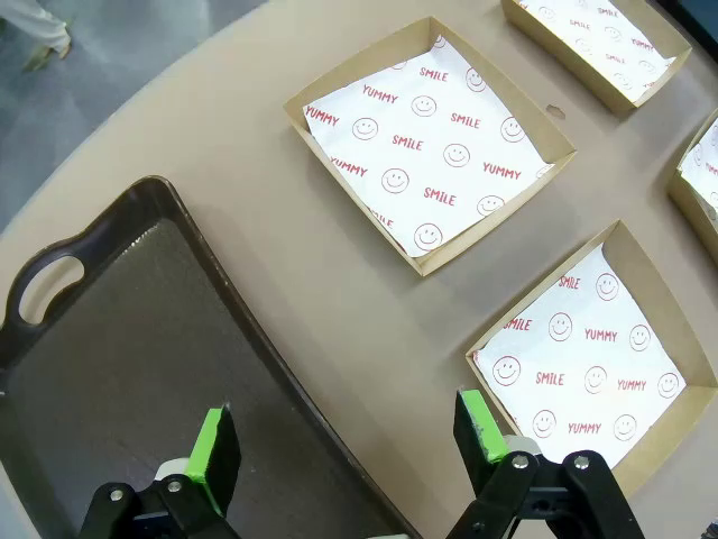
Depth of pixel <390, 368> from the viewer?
Its depth is about 23.6 centimetres.
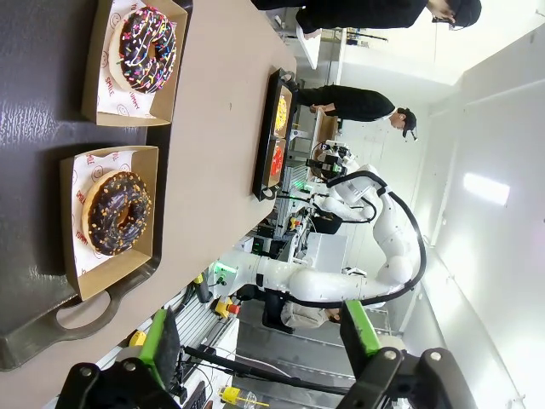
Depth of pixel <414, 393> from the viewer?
Its depth is about 8.5 centimetres.
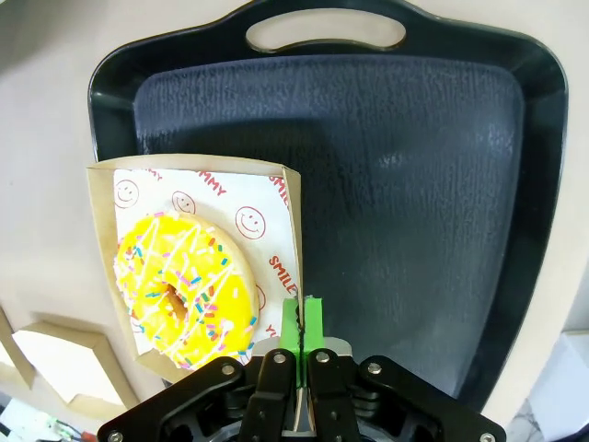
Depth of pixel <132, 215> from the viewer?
Its depth is about 17.5 centimetres.
